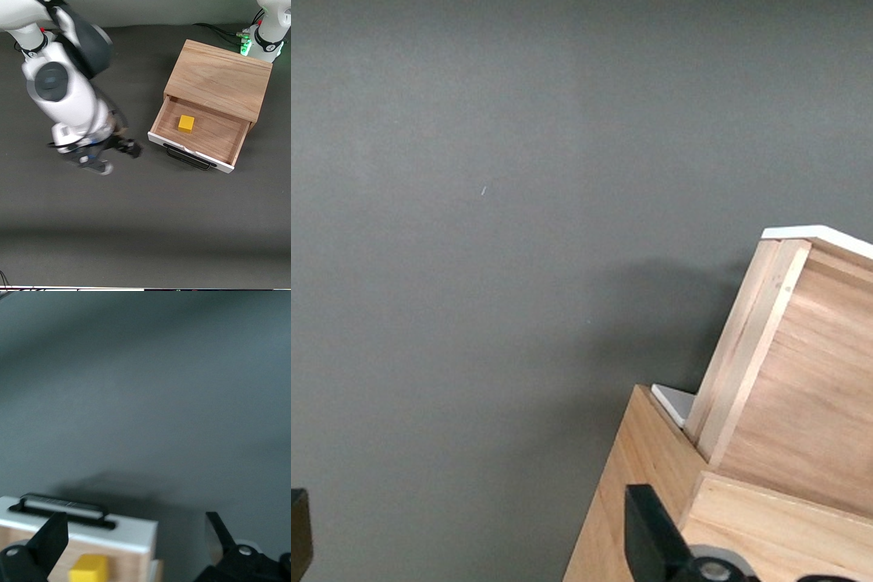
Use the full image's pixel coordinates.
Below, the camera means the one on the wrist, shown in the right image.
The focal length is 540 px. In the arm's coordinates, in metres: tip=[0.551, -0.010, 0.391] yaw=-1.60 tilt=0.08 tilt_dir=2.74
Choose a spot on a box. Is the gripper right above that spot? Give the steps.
Box: at (834, 438)
Going straight down, the gripper lands at: (505, 315)
Offset right in the picture: about 0.282 m
Offset up in the picture: about -0.093 m
Picture right, in the arm's axes = (cos(yaw), sin(yaw)) = (cos(-1.60), sin(-1.60)) = (-0.029, -1.000)
Picture up, in the arm's axes = (-sin(yaw), cos(yaw)) = (1.000, -0.029)
Move = offset right * picture right + offset up * picture up = 0.282 * (-0.029, -1.000) + (-0.093) * (1.000, -0.029) = (-0.101, -0.279) m
Target = tip + move = (0.551, -0.010) + (-0.101, -0.279) = (0.450, -0.289) m
Distance to move = sqrt((-0.101)^2 + (-0.279)^2) = 0.297 m
Lined up (within 0.02 m)? 0.297 >= 0.02, so no
